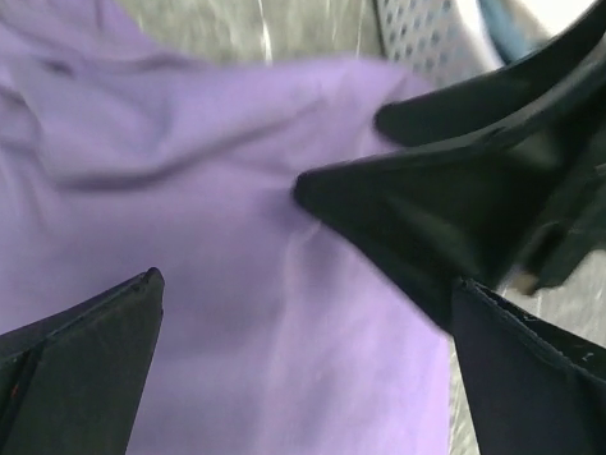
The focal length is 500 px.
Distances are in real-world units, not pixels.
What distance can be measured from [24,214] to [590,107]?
0.205 meters

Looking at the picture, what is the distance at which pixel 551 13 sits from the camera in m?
0.307

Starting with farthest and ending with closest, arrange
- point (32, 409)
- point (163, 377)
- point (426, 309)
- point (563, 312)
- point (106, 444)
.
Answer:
point (563, 312) → point (163, 377) → point (426, 309) → point (106, 444) → point (32, 409)

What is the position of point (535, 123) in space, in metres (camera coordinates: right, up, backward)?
(0.062, 0.028, -0.131)

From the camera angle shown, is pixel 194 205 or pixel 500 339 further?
pixel 194 205

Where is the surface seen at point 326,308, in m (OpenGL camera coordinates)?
(0.014, -0.046, -0.283)

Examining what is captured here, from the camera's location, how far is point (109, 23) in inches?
8.92

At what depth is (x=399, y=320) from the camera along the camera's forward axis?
0.311 meters

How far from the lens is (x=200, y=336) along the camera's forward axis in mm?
243

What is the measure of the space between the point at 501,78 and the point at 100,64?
17.9 cm

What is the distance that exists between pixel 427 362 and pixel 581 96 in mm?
237

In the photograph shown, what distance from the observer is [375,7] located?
312 mm

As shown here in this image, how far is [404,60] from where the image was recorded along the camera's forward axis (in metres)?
0.291

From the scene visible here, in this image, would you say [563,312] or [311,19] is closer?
[311,19]

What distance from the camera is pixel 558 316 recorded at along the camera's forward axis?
1.345ft

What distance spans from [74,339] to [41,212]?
128mm

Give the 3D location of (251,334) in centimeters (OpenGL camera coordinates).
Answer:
(-2.6, -5.5, -25.7)

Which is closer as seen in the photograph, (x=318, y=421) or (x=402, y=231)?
(x=402, y=231)

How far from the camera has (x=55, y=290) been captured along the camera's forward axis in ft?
0.690

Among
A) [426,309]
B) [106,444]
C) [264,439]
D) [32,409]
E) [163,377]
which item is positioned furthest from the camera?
[264,439]

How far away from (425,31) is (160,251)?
0.175 meters

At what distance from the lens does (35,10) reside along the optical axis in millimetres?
211

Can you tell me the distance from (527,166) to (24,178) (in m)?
0.189
